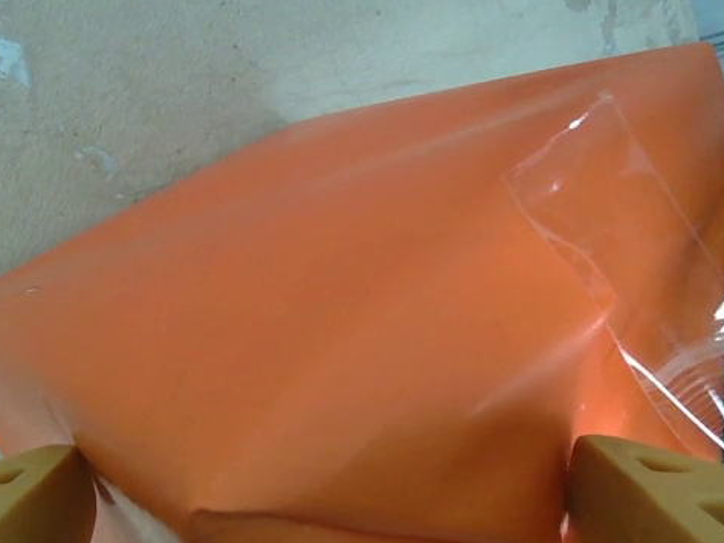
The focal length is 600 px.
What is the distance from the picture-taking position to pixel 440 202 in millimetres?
101

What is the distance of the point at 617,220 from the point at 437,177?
0.106ft

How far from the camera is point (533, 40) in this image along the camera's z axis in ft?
1.217

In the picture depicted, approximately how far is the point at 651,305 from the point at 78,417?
0.096 meters

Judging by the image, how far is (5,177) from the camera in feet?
0.569

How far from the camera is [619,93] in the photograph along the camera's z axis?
116 millimetres

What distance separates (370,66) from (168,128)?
0.360 ft

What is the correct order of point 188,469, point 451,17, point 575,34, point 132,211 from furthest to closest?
point 575,34 > point 451,17 > point 132,211 > point 188,469

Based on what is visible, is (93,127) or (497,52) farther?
(497,52)

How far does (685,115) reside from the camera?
0.405 feet

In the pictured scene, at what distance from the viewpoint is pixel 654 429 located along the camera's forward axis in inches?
4.32

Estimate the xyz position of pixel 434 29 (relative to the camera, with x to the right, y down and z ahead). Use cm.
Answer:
(3.8, -12.6, 30.8)

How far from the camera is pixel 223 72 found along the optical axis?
0.225 metres

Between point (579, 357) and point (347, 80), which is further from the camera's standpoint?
point (347, 80)

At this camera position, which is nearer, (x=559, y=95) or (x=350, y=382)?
(x=350, y=382)

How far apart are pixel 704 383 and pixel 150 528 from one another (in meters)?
0.103

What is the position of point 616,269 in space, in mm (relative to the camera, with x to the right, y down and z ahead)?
(43, 0, 105)

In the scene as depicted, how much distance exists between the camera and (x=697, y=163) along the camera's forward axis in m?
0.124

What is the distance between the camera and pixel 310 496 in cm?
6.7

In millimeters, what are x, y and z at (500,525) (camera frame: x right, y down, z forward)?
(19, 35, 84)

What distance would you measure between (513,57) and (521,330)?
0.308 m

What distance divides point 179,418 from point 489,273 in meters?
0.049

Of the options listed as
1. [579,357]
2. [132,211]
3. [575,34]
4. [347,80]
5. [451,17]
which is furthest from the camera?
[575,34]
